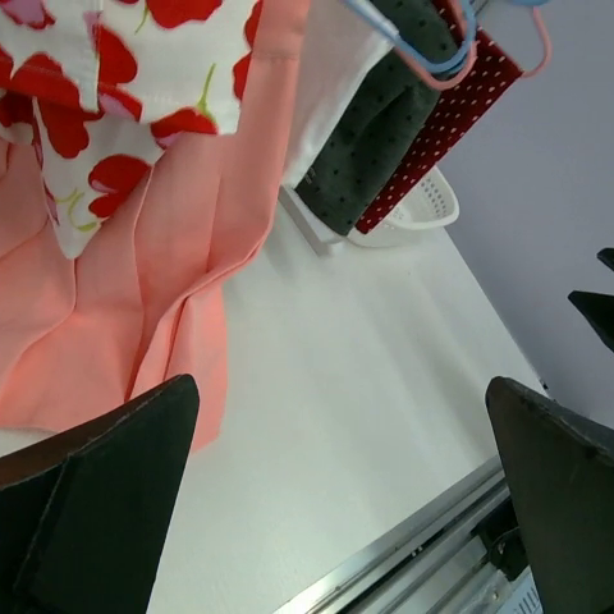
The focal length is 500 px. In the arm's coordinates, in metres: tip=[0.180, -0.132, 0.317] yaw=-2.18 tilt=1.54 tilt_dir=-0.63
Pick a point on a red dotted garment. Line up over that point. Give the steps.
Red dotted garment: at (461, 105)
Going straight down, the gripper lands at: (99, 558)
Offset right in the image ≈ 0.147 m
Offset up in the image ≈ 0.355 m
Image right, in the arm's axes = (cos(yaw), sin(yaw)) = (cos(-2.18), sin(-2.18)) = (-0.572, -0.820)
Image up, in the arm's axes = (-sin(yaw), cos(yaw)) = (0.820, -0.572)
Move = offset right · image right + offset up · image up = 0.147 · (-0.572, -0.820) + 0.355 · (0.820, -0.572) = (0.207, -0.324) m
Goal = tip + move = (0.180, -0.132) + (0.207, -0.324) = (0.387, -0.456) m
Length of the move = √(0.207² + (-0.324)²) = 0.384 m
Already lined up (within 0.02 m)? 0.384 ≥ 0.02, so no
